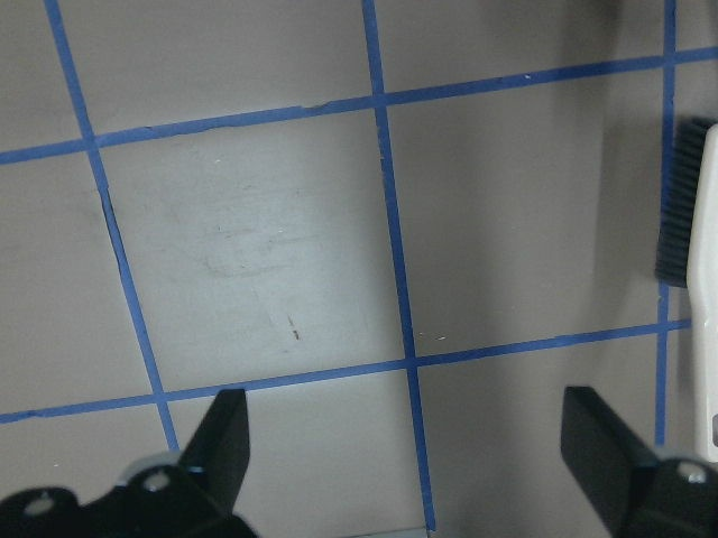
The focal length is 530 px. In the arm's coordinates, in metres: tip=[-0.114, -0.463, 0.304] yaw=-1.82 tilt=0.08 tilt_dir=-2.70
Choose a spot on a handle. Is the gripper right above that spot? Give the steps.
Handle: pixel (701, 279)
Spot straight below the gripper: (370, 218)
Offset right in the picture ≈ 0.267 m
Offset up in the picture ≈ -0.049 m
Picture right, in the arm's axes = (cos(yaw), sin(yaw)) = (cos(-1.82), sin(-1.82)) = (-0.247, -0.969)
Picture up, in the arm's axes = (-sin(yaw), cos(yaw)) = (0.969, -0.247)
Move = offset right × picture right + offset up × picture up = 0.267 × (-0.247, -0.969) + (-0.049) × (0.969, -0.247) = (-0.113, -0.247) m
Goal = tip + move = (-0.114, -0.463) + (-0.113, -0.247) = (-0.227, -0.710) m
Distance to move = √((-0.113)² + (-0.247)²) = 0.272 m
Lined up (within 0.02 m)? 0.272 ≥ 0.02, so no
